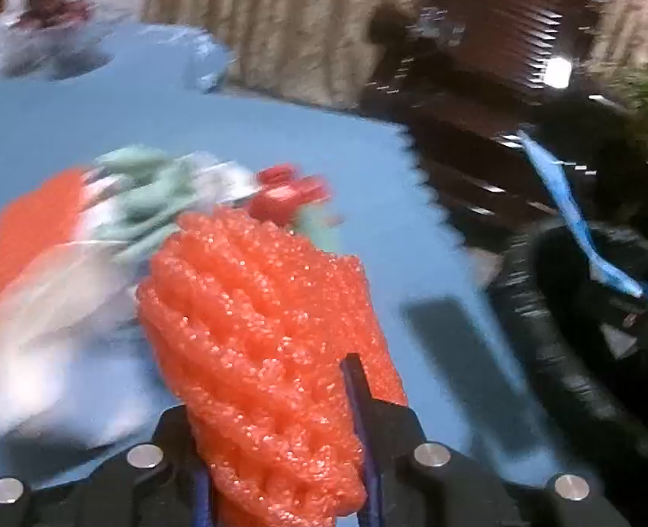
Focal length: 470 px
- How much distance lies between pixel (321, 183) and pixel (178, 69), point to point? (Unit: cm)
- About 49.6 cm
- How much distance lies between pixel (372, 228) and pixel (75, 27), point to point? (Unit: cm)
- About 51.7 cm
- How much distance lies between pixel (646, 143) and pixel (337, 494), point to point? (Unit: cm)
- About 177.0 cm
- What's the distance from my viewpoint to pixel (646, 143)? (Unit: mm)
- About 1339 mm
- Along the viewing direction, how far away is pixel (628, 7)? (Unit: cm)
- About 145.0 cm
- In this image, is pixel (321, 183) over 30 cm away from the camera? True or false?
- True
